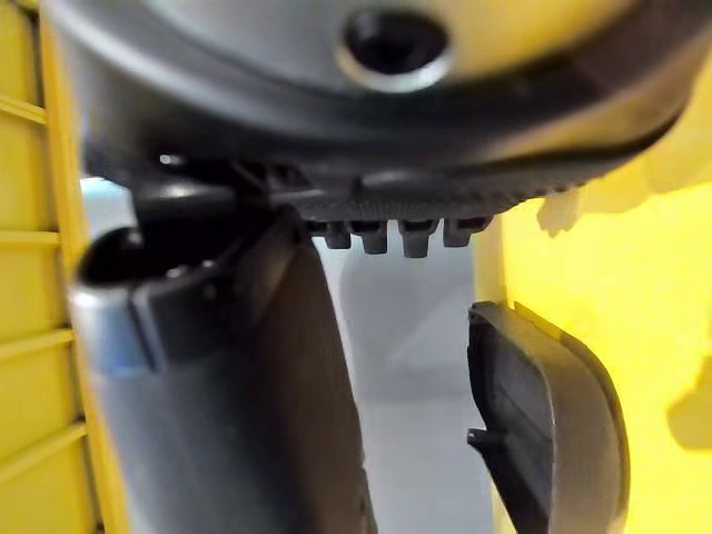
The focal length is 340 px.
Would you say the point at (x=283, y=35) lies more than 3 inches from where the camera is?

No

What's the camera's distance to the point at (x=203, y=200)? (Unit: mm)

50 millimetres

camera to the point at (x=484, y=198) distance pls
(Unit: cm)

6.7 centimetres

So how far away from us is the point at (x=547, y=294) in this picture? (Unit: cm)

22.7 centimetres

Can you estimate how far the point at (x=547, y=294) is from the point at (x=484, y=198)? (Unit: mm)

190 millimetres

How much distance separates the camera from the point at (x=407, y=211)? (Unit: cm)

7.3 centimetres

